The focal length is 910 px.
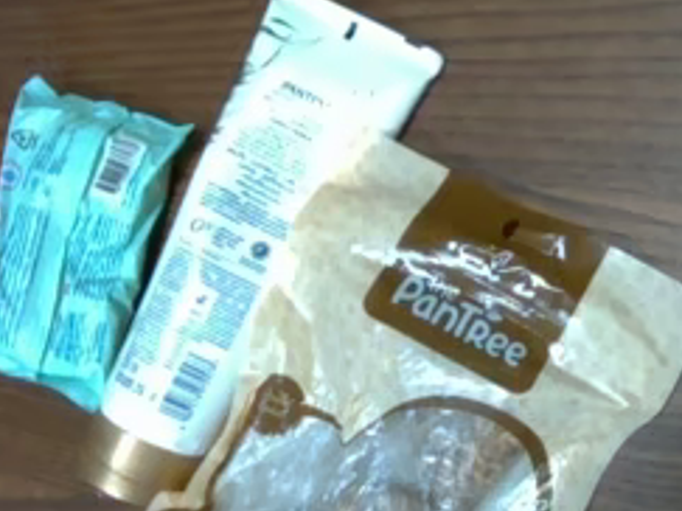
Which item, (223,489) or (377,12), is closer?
(223,489)

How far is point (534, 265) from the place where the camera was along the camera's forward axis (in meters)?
0.329

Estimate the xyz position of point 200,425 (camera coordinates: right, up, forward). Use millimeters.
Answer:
(-53, -66, 359)

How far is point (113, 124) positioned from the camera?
0.410m

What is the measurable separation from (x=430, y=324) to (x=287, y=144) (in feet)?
0.309

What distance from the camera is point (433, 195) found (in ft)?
1.152

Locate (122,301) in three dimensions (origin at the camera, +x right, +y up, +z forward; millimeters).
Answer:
(-88, -20, 391)

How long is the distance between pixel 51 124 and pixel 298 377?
15.7cm

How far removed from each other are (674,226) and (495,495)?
120 mm

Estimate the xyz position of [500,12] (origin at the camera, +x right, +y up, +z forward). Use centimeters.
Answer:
(6.5, 9.7, 36.6)

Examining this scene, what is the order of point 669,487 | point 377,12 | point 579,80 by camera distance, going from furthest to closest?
point 377,12 > point 579,80 > point 669,487

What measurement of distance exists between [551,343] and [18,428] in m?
0.260

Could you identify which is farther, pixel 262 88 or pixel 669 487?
pixel 262 88

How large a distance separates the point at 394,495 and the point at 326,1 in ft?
0.652

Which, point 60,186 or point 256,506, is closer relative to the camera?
point 256,506

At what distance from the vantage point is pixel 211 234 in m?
0.367

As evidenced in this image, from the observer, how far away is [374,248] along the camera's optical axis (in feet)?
1.135

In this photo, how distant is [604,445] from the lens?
32.3 centimetres

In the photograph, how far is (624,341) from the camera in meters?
0.321

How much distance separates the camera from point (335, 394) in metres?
0.346

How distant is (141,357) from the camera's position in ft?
1.201

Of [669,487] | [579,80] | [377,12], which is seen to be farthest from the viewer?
[377,12]

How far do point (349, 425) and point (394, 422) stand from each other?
0.018 metres
